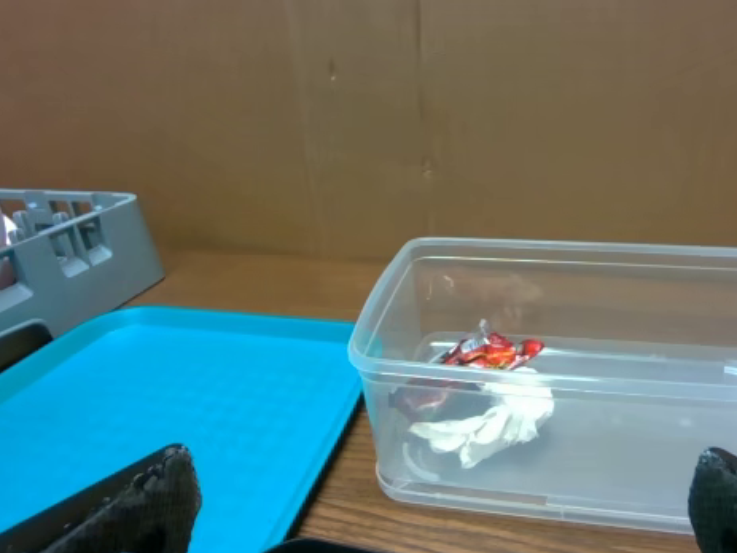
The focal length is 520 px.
Input: State whether the white tissue seen at 471,437 appears left or right of the gripper.
Output: right
Input: How far ahead of the fingertips is the white tissue seen at 471,437, measured along the gripper's pointing direction?
Output: 6.1 inches
